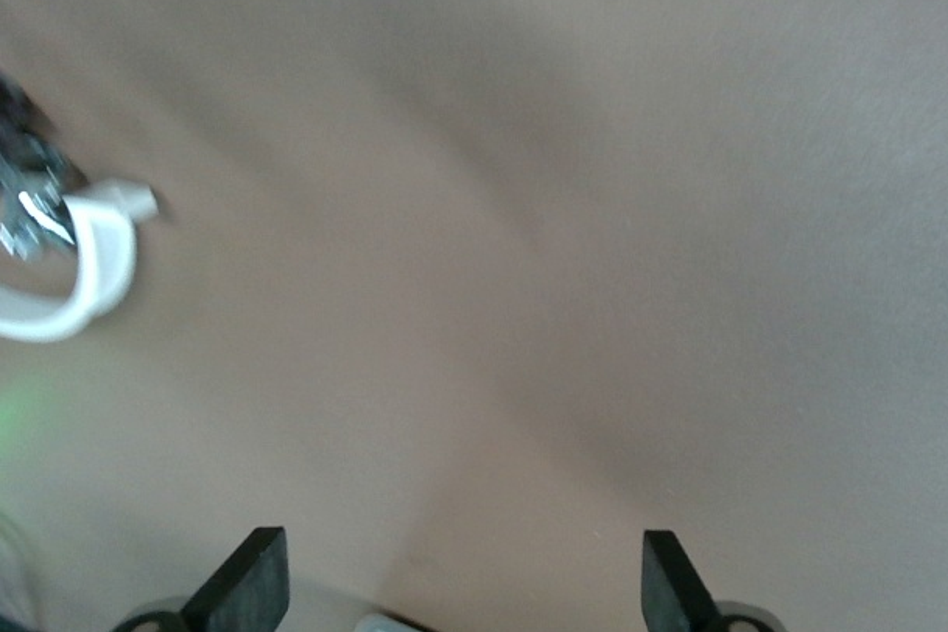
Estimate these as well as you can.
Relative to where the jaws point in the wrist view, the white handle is 4 inches up.
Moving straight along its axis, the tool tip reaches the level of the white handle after 4 inches.
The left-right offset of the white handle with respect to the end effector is 7 inches left.
